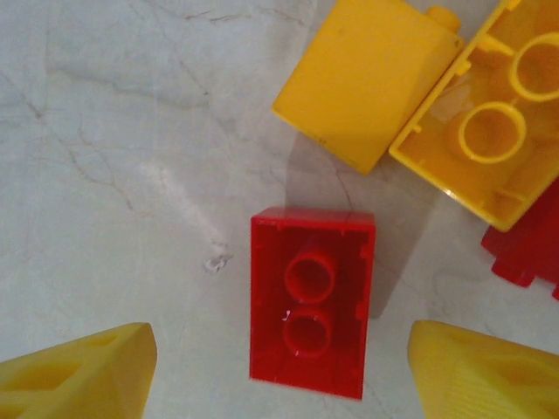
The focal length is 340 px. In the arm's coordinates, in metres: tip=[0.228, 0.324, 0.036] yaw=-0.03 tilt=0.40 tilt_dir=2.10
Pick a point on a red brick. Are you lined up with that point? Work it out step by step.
Red brick: pixel (312, 301)
Where the gripper would land: (282, 337)
Gap right in the picture ≈ 0.009 m
Gap up in the picture ≈ 0.011 m
Picture right, in the arm's axes = (cos(yaw), sin(yaw)) = (cos(-0.03), sin(-0.03)) = (1.000, -0.030)
Picture up, in the arm's axes = (-sin(yaw), cos(yaw)) = (0.030, 1.000)
Move = gap right × picture right + gap up × picture up = 0.009 × (1.000, -0.030) + 0.011 × (0.030, 1.000) = (0.009, 0.011) m
New position = tip + move = (0.228, 0.324) + (0.009, 0.011) = (0.237, 0.335) m
Distance to move = √(0.009² + 0.011²) = 0.014 m
Lined up (within 0.02 m)? 0.014 < 0.02, so yes
